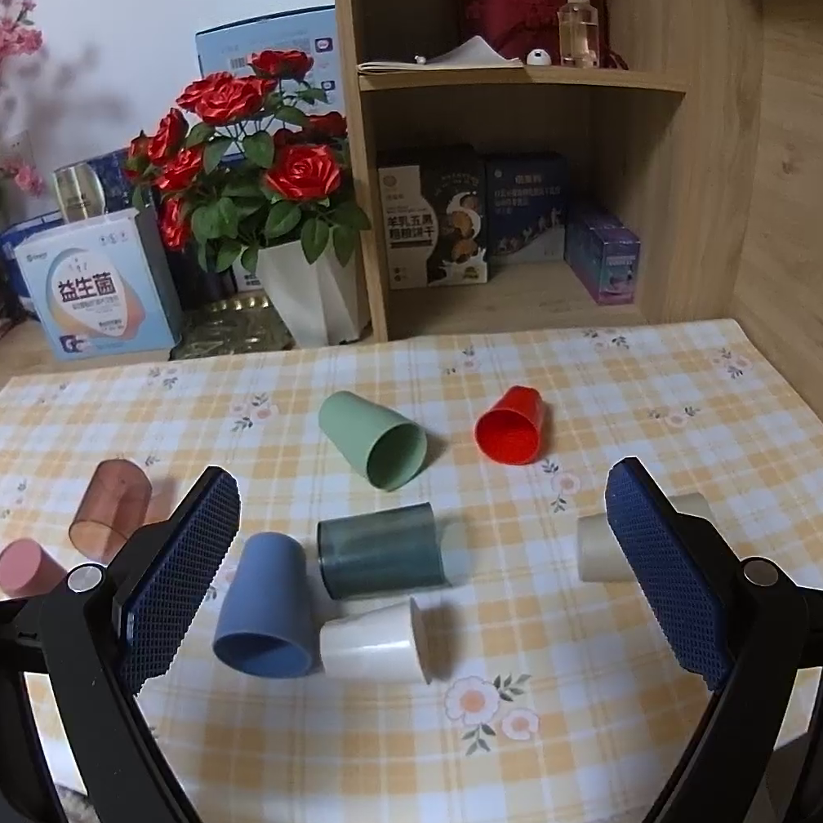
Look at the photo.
Measured from the camera, the green cup at pixel column 346, row 415 is 48 cm away.
The estimate for the length of the green cup at pixel column 346, row 415 is 12 cm.
Looking through the camera, the flower vase at pixel column 319, row 301 is about 67 cm away.
Seen from the camera, the white cup at pixel column 374, row 647 lies at a depth of 28 cm.
